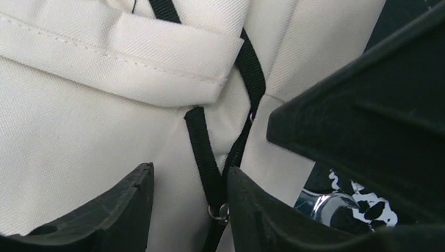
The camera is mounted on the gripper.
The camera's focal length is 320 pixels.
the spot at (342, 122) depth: 4 inches
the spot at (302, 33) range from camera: 7 inches
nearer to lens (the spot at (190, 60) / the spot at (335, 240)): The spot at (335, 240)
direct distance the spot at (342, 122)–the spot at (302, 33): 3 inches
